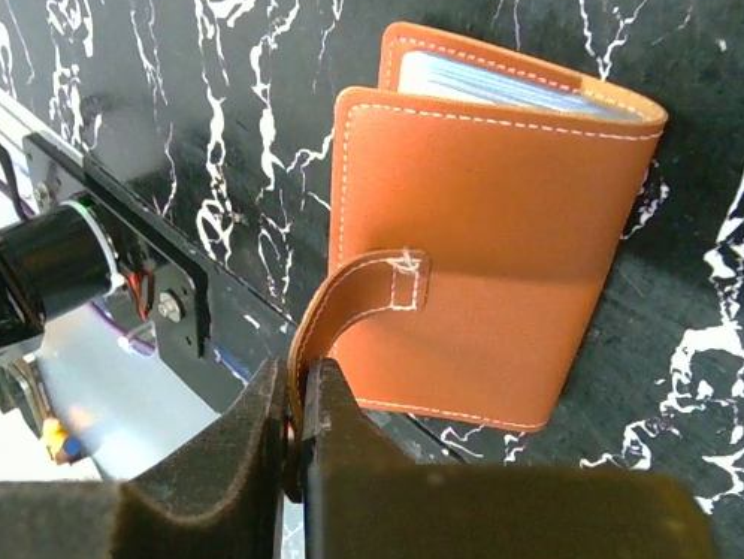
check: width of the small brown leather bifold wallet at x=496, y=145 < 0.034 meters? no
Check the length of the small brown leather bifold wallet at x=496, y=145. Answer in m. around 0.108 meters
